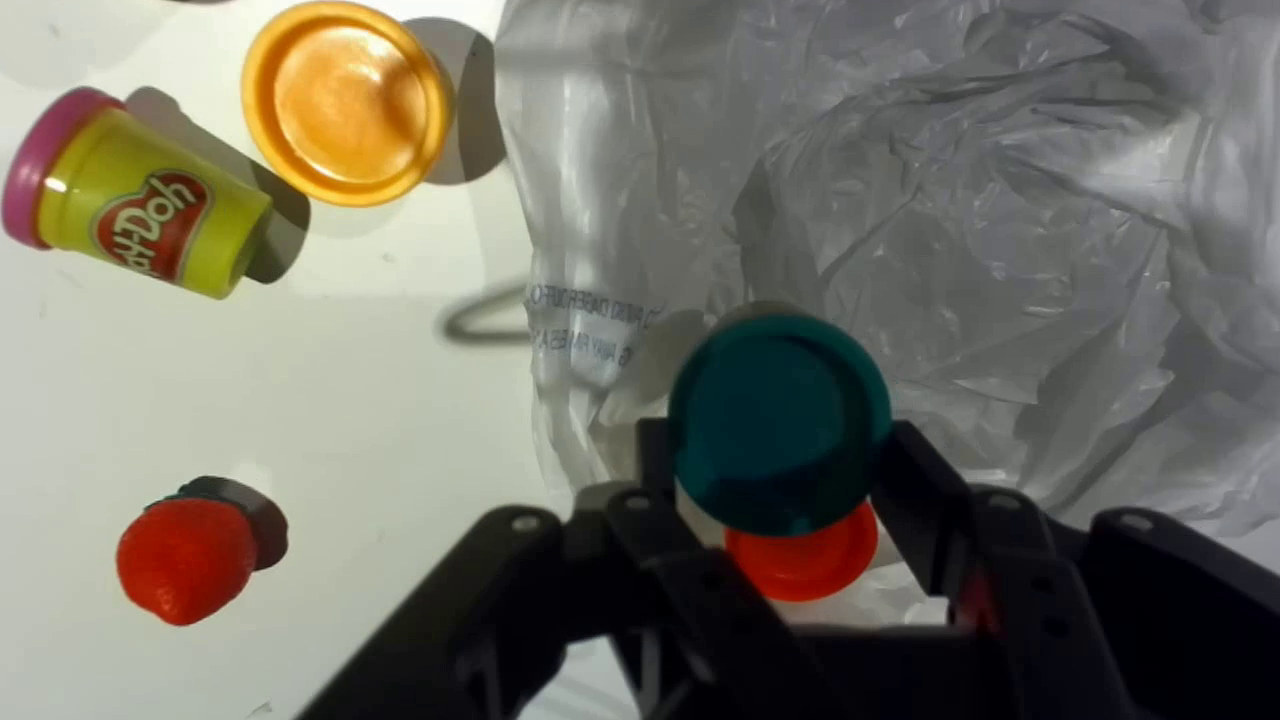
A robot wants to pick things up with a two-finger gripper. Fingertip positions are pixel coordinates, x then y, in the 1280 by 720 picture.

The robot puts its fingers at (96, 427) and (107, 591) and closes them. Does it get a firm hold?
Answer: No

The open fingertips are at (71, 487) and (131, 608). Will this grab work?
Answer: No

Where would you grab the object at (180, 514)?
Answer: [[100, 508], [298, 565]]

